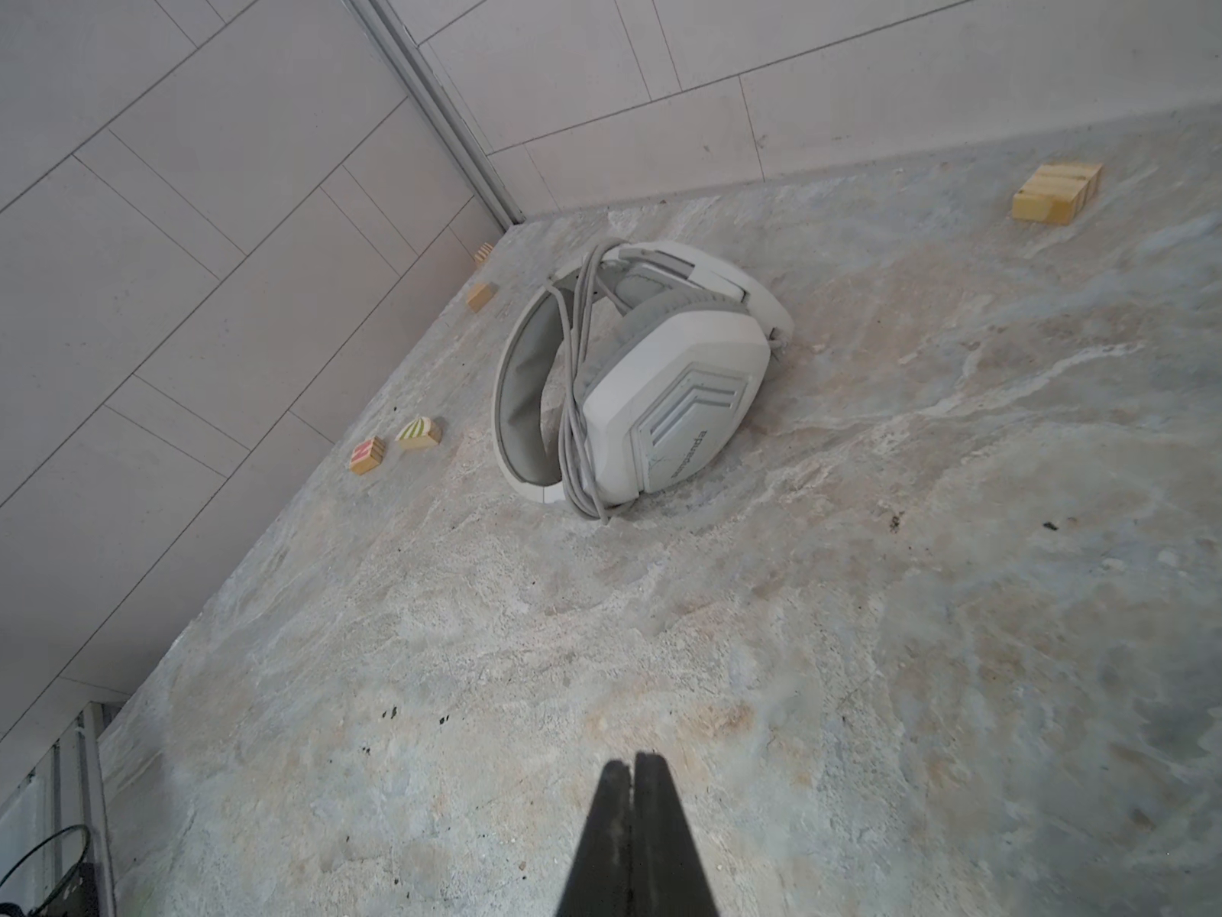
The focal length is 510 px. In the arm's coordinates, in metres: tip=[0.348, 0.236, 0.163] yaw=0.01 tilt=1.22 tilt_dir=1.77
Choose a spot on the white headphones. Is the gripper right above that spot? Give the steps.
White headphones: pixel (661, 390)
Where the gripper would land: (805, 875)
Error right in the picture ≈ -0.009 m
Error up in the picture ≈ 0.172 m
Picture right, in the arm's axes = (cos(yaw), sin(yaw)) = (cos(0.01), sin(0.01)) = (1.000, 0.010)
Picture up, in the arm's axes = (-sin(yaw), cos(yaw)) = (-0.010, 1.000)
Move = error right × picture right + error up × picture up = -0.009 × (1.000, 0.010) + 0.172 × (-0.010, 1.000) = (-0.011, 0.172) m
Goal = tip + move = (0.348, 0.236) + (-0.011, 0.172) = (0.337, 0.408) m
Length of the move = √((-0.011)² + 0.172²) = 0.172 m
Lined up (within 0.02 m)? 0.172 ≥ 0.02, so no
